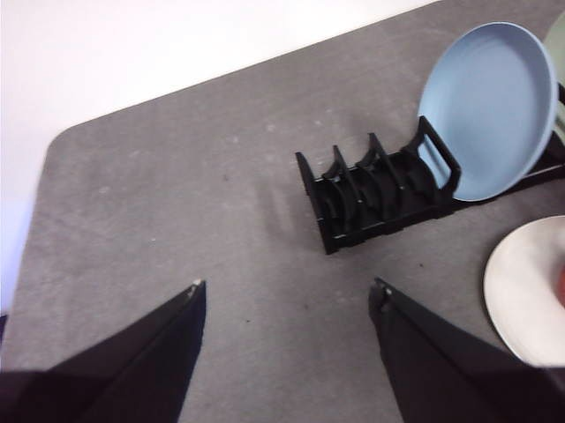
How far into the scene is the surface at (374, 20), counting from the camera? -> 82.1 cm
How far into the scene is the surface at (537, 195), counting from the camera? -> 51.0 cm
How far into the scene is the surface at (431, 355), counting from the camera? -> 9.1 cm
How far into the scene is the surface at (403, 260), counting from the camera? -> 49.7 cm
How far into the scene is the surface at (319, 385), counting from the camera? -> 43.0 cm
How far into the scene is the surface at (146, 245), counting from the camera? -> 59.6 cm
